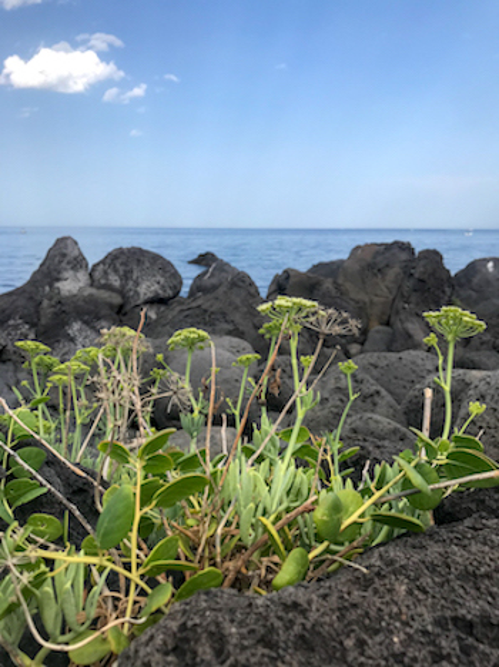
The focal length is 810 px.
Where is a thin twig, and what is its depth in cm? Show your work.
Position in the image: (250, 402)
Edge pixels: (218, 486), (285, 319)
Span in the image = √((285 − 218)² + (486 − 319)²) = 180 px
Real span ≈ 18.3 cm
Depth = focal length × real span / span in the image = 810 × 18.3 / 180 = 82.3 cm
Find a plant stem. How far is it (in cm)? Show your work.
Position in the image: (134, 545)
Edge pixels: (126, 633), (140, 461)
Span in the image = √((140 − 126)² + (633 − 461)²) = 173 px
Real span ≈ 16.0 cm
Depth = focal length × real span / span in the image = 810 × 16.0 / 173 = 74.9 cm
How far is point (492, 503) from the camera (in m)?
0.866
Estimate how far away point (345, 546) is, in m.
0.802
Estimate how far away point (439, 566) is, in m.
0.756
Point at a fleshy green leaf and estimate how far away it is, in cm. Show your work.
Position in the image: (116, 518)
Edge pixels: (103, 547), (129, 485)
Span in the image = √((129 − 103)² + (547 − 485)²) = 67 px
Real span ≈ 6.1 cm
Depth = focal length × real span / span in the image = 810 × 6.1 / 67 = 73.7 cm
